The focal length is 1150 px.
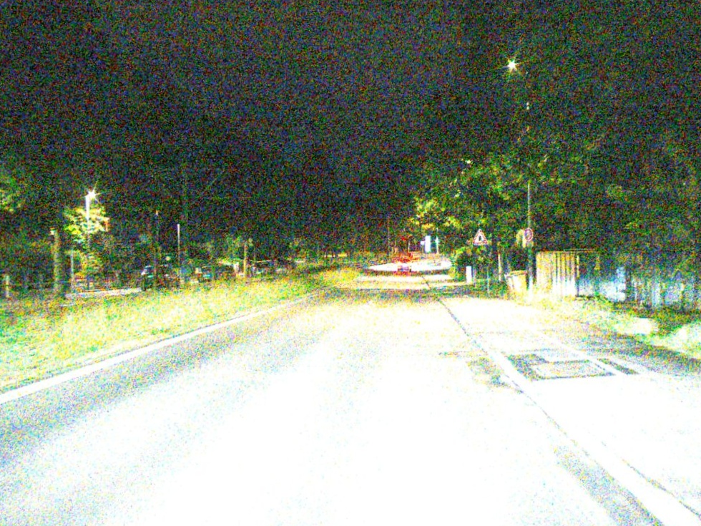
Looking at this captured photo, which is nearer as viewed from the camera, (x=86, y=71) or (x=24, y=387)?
(x=24, y=387)

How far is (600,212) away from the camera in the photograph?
53712 mm

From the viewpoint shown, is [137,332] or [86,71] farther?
[86,71]

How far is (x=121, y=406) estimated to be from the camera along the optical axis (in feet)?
40.9

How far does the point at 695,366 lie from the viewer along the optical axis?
615 inches

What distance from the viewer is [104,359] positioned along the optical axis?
17.3 metres

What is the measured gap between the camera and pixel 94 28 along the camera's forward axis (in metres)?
50.7

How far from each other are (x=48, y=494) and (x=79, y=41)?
48.5 metres

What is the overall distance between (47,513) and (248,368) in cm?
990

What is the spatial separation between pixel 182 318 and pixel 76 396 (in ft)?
44.9

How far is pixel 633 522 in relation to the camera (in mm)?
7018

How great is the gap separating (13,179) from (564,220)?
79.0 feet

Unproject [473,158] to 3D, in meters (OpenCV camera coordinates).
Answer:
(5.92, -4.76, 55.05)

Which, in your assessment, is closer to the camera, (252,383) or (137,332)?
(252,383)

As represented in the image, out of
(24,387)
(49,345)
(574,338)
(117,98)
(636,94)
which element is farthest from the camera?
(117,98)

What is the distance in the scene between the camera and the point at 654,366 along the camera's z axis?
52.0 feet

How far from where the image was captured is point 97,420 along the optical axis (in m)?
11.3

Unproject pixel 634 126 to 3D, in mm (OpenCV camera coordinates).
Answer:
(6724, -3078, 27023)

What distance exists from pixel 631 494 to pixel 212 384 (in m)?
7.86

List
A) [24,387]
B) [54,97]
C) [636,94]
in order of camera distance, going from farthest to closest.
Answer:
[54,97] > [636,94] > [24,387]

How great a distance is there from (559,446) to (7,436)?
4.87 meters

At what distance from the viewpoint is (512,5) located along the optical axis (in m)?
18.9

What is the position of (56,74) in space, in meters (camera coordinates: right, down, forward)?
(-12.33, -7.53, 49.16)
